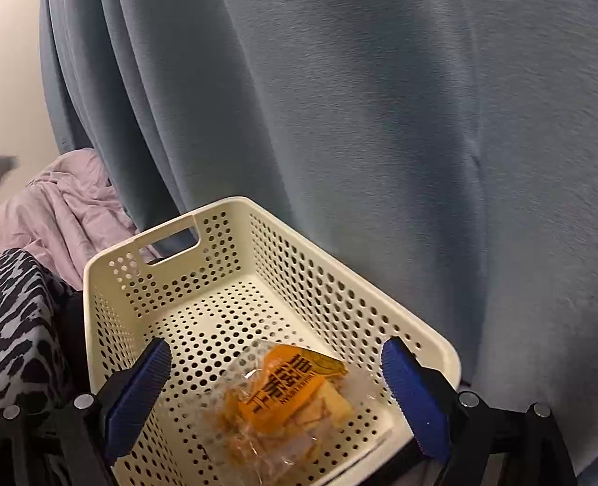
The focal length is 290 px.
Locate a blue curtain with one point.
(371, 120)
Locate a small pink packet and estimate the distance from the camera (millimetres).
No small pink packet visible
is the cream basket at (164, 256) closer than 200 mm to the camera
No
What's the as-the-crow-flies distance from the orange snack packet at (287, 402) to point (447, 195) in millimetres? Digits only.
160
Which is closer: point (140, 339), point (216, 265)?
point (140, 339)
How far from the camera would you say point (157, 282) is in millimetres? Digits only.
297
